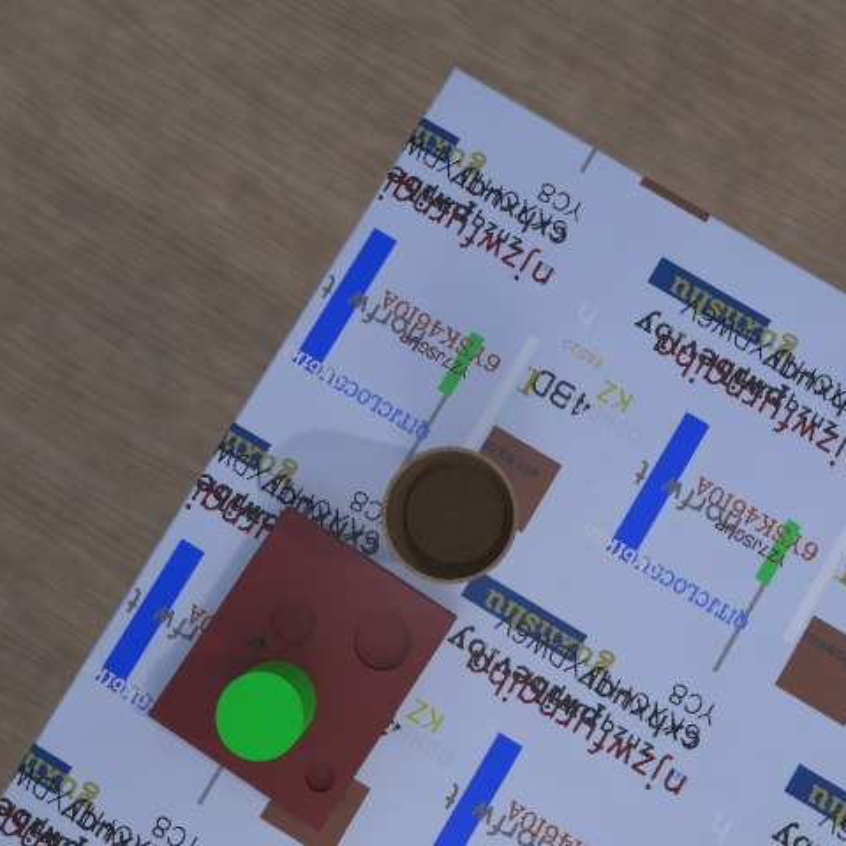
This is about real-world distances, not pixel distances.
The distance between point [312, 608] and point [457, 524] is 11cm.
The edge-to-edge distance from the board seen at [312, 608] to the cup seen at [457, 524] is 2cm.
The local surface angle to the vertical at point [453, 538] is 90 degrees.
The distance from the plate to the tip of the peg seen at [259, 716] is 5cm.
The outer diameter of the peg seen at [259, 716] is 5cm.
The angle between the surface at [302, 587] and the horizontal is 0 degrees.
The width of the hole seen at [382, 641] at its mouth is 4cm.
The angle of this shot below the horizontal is 84 degrees.
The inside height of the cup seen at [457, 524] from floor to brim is 10cm.
